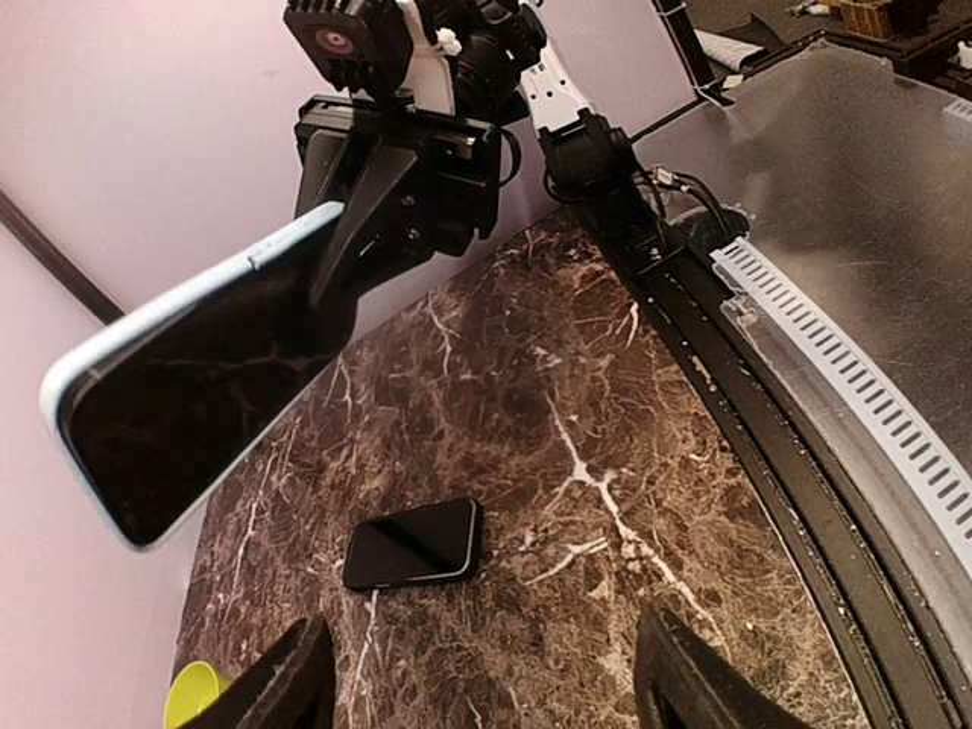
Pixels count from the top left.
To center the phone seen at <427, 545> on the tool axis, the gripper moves 0.044 m to the left and 0.230 m down.
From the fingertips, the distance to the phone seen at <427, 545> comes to 0.356 m.
